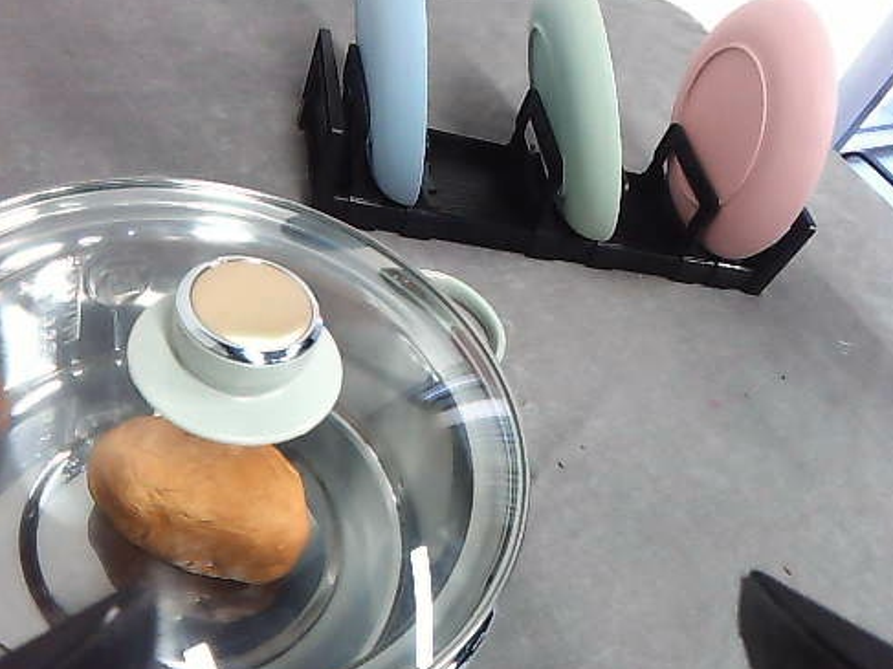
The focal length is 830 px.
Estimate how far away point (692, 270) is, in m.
0.709
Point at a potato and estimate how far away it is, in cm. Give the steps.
Pixel: (213, 508)
Opposite edges: (88, 472), (308, 529)
Size in pixels = √((308 - 88)² + (529 - 472)²) = 227 px
Actual size ≈ 9.1 cm
Distance = focal length × actual size / size in pixels = 830 × 9.1 / 227 = 33.3 cm
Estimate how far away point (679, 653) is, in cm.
48.2
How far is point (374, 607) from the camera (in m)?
0.393
